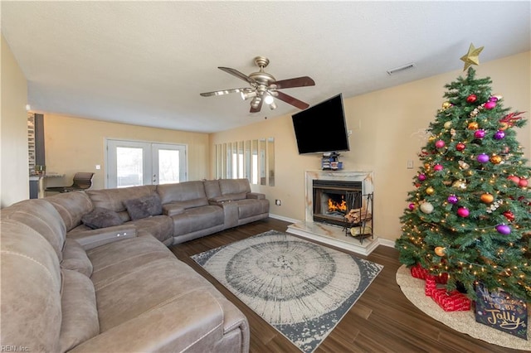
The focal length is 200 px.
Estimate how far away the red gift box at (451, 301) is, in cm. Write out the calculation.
Edges: (430, 297), (471, 305)
Real size ≈ 35.5 cm
Size in pixels = √((471 − 430)² + (305 − 297)²) = 42 px
Distance from the camera = focal length × real size ÷ size in pixels = 200 × 35.5 ÷ 42 = 169.0 cm
